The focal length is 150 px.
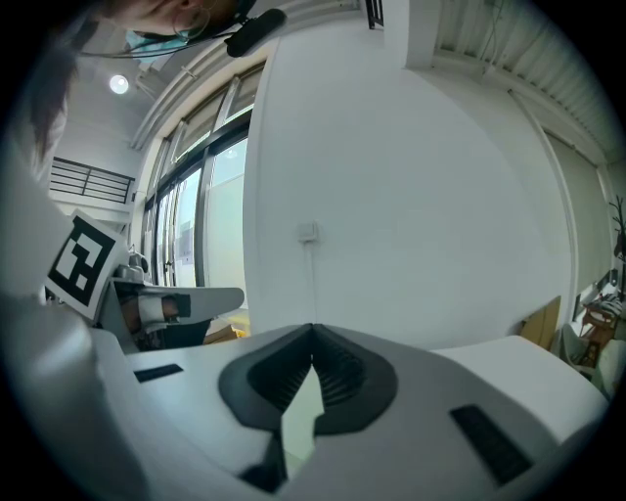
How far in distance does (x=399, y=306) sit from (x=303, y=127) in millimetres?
1037

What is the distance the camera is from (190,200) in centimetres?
150.6

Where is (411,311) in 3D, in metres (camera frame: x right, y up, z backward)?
(0.393, -0.243, -0.504)

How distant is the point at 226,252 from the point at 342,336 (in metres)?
1.453

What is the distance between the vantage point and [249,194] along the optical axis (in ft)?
2.473

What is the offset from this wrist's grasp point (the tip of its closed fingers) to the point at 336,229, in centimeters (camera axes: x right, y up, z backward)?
(10.6, 14.8, -51.4)

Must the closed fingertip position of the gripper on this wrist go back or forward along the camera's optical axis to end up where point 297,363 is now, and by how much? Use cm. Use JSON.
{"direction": "back", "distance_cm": 2.1}

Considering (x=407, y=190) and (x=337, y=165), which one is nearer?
(x=407, y=190)

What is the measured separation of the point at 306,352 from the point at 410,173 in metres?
0.737

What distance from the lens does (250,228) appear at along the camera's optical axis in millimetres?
735

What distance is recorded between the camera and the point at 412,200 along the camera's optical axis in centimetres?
52.6

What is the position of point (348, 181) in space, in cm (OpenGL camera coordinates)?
(15.6, 31.5, -61.2)

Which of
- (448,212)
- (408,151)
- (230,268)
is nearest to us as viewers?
(448,212)

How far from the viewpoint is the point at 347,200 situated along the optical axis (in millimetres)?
610

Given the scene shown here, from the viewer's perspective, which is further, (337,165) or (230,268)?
(230,268)

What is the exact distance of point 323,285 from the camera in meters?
0.627

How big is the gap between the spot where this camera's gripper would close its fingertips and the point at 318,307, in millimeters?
558

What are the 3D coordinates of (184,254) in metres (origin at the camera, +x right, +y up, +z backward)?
(-1.603, -0.040, -1.462)

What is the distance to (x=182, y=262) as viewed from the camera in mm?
1474

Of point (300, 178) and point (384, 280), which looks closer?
point (384, 280)

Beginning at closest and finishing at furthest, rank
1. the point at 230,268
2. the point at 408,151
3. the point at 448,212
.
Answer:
the point at 448,212
the point at 408,151
the point at 230,268

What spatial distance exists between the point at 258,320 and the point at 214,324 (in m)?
0.278

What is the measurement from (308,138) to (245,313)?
1.450 metres

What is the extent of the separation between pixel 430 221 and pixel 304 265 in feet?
1.887

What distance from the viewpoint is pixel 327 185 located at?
64.1 cm

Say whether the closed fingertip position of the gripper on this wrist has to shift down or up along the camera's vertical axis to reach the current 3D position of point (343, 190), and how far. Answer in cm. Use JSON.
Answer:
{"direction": "up", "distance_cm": 32.6}

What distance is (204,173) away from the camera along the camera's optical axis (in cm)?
138.7
